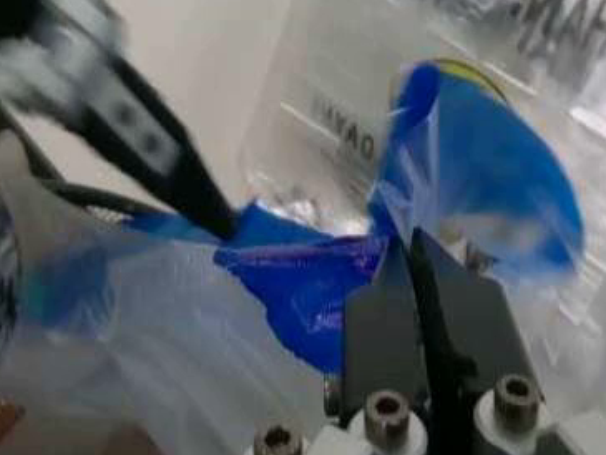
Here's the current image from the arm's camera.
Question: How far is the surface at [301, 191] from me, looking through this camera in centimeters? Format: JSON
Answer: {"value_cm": 51}

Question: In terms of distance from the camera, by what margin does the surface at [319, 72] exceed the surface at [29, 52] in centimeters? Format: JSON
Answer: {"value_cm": 32}

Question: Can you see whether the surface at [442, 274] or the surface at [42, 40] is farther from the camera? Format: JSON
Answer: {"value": "surface at [42, 40]"}

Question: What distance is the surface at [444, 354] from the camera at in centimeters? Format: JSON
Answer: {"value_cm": 10}

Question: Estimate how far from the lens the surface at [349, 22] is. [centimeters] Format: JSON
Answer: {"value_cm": 48}

